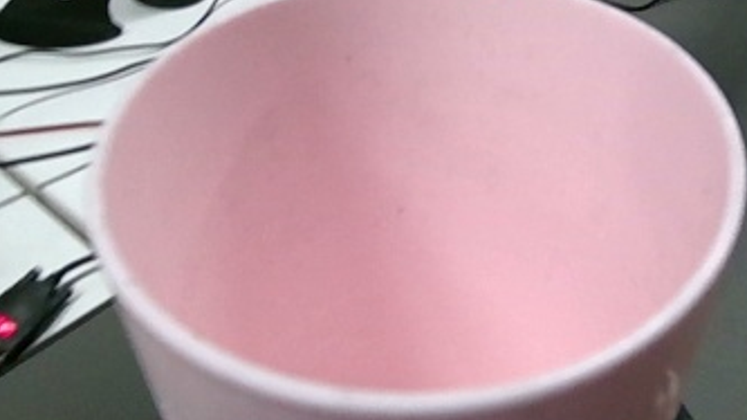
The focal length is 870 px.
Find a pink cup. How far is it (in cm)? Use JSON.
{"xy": [425, 263], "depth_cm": 14.9}
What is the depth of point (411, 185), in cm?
14.1
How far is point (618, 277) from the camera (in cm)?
13.2
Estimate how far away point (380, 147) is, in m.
0.135
